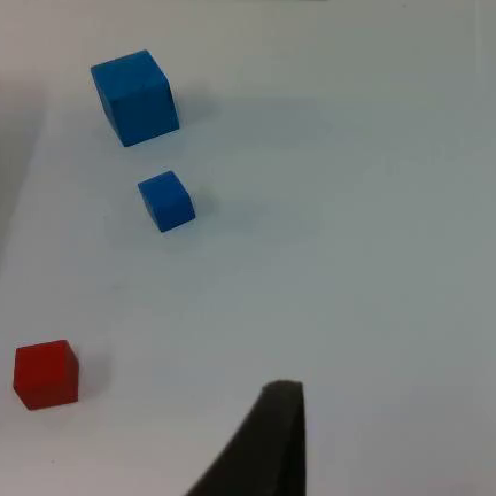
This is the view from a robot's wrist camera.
Do you know how wide the red cube located at (46, 374) is? Tell me briefly.
Looks like 3.8 centimeters.

how wide would u say the small blue cube located at (167, 200) is
Tell me briefly.
Around 3.2 centimeters across.

What's the z-distance of the big blue cube located at (136, 99) from the camera? Answer in a sentence.
It's 55.0 centimeters away.

